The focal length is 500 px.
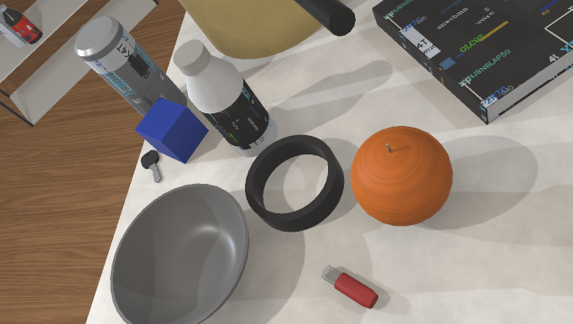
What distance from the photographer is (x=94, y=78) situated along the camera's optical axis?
209.8 centimetres

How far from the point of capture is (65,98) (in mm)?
2107

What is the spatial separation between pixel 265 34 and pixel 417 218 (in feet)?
0.963

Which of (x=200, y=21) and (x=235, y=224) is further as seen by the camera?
(x=200, y=21)

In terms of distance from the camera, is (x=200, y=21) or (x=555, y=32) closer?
(x=555, y=32)

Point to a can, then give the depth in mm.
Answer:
(125, 65), 519 mm

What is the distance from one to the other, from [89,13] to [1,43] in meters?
0.443

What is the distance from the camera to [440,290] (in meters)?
0.375

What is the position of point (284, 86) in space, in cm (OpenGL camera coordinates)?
(-0.2, 8.5, -55.7)

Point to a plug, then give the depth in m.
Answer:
[351, 287], 0.392 m

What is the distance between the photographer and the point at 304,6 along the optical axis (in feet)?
1.348

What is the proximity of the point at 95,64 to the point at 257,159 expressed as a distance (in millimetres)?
191

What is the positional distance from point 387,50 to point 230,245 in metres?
0.258

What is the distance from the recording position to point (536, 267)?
35.6 cm

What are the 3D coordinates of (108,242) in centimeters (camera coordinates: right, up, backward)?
(-56.2, -25.4, -158.2)

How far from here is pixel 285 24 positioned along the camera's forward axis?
558 millimetres

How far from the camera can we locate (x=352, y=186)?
393 mm

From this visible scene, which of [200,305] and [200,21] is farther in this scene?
[200,21]

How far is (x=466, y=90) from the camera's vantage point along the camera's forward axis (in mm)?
430

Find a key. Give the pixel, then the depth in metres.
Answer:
(151, 163), 0.574 metres
